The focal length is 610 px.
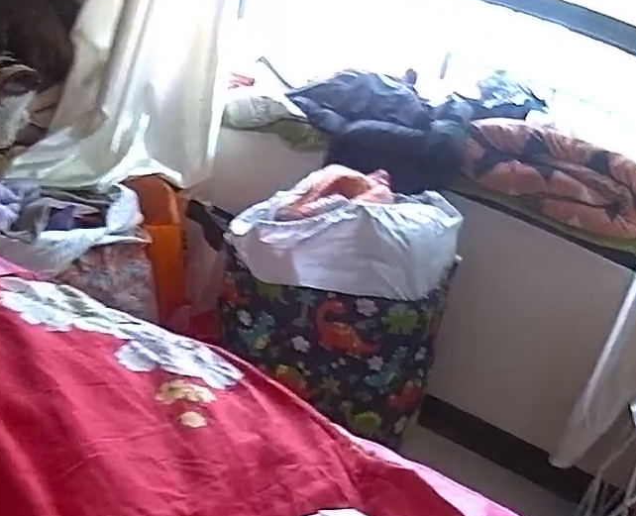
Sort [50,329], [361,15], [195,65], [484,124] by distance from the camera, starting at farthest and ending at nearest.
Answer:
[361,15] → [195,65] → [484,124] → [50,329]

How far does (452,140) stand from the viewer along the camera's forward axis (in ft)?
5.116

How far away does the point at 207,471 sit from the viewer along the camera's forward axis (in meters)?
0.371

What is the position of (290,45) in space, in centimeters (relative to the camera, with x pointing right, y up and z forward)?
(-8.3, 88.2, 242.1)

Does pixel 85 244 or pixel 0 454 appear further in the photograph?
pixel 85 244

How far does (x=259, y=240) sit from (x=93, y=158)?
663 mm

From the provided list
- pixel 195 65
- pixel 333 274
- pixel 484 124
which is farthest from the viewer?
pixel 195 65

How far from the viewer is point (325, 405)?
1.315m

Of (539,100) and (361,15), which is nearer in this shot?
(539,100)

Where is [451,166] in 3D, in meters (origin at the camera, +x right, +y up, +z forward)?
(0.351, 0.245, 1.573)

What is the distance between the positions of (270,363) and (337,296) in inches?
9.22

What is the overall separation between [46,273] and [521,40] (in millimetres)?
1871

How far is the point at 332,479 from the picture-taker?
1.324ft

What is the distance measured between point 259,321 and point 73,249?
1.453 feet

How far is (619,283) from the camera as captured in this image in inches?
56.53

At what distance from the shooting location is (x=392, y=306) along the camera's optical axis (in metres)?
1.247

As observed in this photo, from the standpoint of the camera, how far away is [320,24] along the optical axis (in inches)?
95.43

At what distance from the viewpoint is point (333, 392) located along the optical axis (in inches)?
51.31

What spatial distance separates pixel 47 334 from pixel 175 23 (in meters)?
1.442

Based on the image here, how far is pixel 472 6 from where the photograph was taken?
2213 mm

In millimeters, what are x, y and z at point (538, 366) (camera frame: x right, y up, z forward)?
(594, -264, 1541)

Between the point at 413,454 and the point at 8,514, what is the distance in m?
1.370
